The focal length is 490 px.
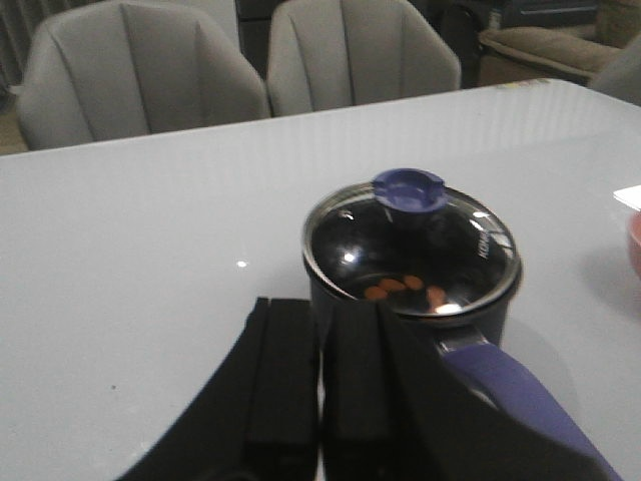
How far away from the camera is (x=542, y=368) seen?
0.399m

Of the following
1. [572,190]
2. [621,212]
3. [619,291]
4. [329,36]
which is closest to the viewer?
[619,291]

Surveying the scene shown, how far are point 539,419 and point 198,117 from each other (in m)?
0.981

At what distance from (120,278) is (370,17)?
0.932 m

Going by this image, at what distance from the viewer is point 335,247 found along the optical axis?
395 millimetres

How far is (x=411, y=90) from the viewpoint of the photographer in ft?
3.993

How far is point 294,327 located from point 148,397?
0.332m

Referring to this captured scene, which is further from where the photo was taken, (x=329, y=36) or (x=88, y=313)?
(x=329, y=36)

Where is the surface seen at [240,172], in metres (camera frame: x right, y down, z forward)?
(-0.117, -0.066, 0.715)

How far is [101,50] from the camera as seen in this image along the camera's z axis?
39.97 inches

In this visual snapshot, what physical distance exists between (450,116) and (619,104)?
33.3 centimetres

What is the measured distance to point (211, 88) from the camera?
1.070m

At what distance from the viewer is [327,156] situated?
762mm

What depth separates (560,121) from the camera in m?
0.867

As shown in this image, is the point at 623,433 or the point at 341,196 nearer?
the point at 623,433

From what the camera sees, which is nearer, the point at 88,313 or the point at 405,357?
the point at 405,357

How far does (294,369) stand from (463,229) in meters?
0.322

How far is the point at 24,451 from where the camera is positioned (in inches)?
13.55

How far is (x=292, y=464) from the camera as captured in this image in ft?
0.235

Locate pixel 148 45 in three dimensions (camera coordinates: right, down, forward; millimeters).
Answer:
(-368, -368, 1054)

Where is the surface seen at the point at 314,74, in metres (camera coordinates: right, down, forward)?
(-0.015, -0.342, 1.171)

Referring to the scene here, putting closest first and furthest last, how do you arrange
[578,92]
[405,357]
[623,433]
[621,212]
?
[405,357], [623,433], [621,212], [578,92]

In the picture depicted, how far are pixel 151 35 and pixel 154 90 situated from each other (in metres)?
0.113
